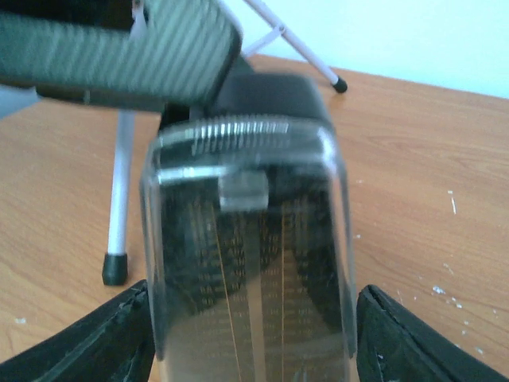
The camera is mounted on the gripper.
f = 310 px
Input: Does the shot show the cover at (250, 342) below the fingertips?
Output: yes
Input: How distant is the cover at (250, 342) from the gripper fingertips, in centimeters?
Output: about 2.4 cm
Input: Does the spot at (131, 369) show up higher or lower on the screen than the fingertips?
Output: lower
